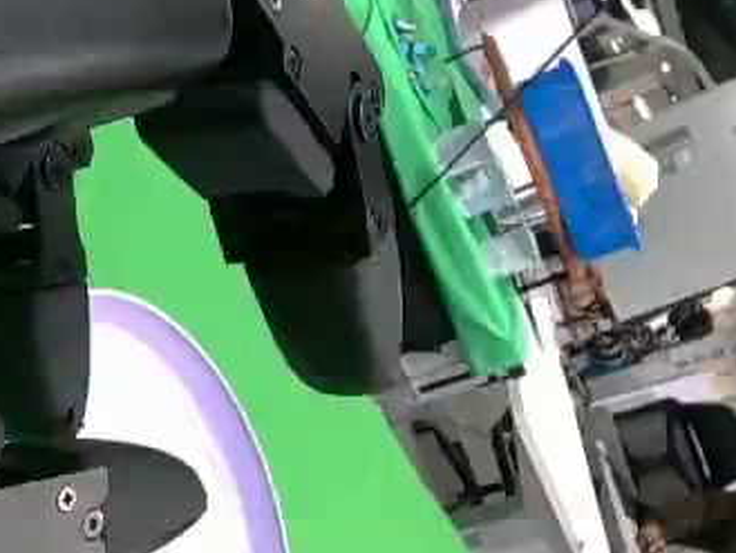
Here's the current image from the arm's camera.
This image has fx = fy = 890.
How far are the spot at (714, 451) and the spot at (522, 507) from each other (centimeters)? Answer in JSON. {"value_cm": 247.9}
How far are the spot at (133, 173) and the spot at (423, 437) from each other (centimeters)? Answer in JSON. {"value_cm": 278.6}
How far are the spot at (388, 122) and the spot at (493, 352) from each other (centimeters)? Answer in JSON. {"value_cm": 31.3}
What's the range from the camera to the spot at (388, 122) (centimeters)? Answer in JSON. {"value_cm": 93.0}
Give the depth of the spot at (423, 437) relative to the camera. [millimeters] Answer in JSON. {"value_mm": 3165}
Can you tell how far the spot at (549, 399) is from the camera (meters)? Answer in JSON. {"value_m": 1.404}
